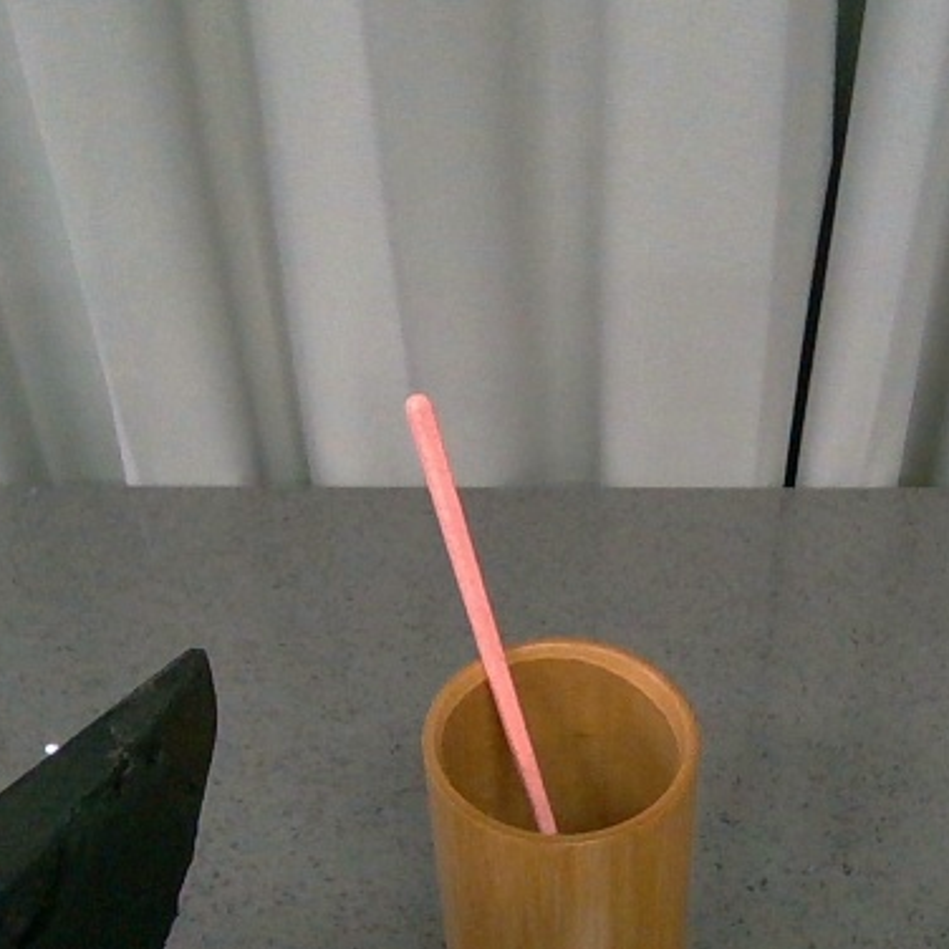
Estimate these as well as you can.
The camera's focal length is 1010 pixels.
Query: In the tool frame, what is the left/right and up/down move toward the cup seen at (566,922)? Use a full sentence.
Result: Aligning the claw with the cup seen at (566,922) in the gripper's frame takes 0.3 cm to the right and 18.2 cm down.
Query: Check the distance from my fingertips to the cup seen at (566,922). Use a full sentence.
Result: The separation between the fingertips and the cup seen at (566,922) measures 20.8 cm.
